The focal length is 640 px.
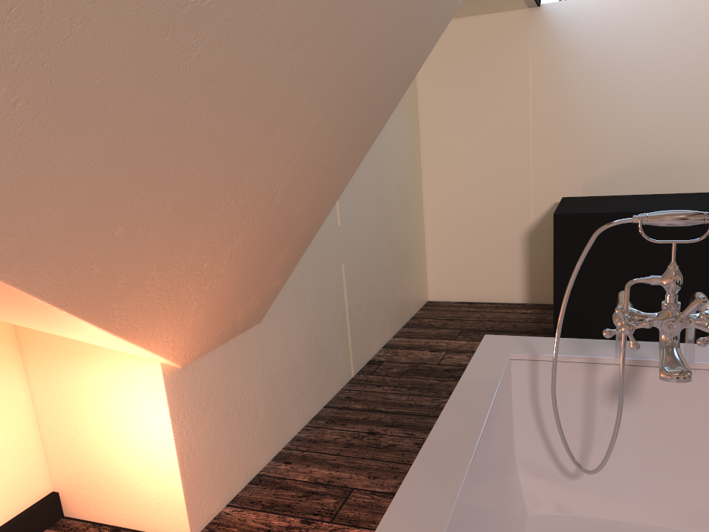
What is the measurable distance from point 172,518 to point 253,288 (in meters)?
0.78

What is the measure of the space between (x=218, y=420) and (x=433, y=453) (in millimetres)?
1203

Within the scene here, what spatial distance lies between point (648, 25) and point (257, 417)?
326cm

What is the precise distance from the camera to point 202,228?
54.1 inches

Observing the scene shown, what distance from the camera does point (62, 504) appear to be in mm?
2165

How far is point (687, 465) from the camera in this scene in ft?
4.70

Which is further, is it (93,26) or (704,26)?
(704,26)

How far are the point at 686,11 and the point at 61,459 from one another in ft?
13.0

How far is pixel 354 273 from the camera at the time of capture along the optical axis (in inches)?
129

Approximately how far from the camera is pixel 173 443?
1.90 meters

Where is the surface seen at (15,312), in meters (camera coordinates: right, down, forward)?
(-0.63, 0.09, 1.18)

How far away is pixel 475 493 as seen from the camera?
1.09 m

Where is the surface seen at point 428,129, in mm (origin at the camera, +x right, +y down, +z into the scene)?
(512, -936, 4420)

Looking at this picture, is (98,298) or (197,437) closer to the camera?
(98,298)

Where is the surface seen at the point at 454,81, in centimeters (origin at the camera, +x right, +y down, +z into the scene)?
(67, -123, 430)

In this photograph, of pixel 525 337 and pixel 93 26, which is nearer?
pixel 93 26

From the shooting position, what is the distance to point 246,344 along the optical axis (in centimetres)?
228

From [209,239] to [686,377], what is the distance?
101 cm

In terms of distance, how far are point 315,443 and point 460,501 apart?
5.50 feet

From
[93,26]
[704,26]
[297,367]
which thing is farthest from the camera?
[704,26]

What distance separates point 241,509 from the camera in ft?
7.07

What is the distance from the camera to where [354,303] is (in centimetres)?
329

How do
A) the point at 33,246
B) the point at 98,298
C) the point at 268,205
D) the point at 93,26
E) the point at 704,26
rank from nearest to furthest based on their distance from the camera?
the point at 93,26 < the point at 33,246 < the point at 98,298 < the point at 268,205 < the point at 704,26
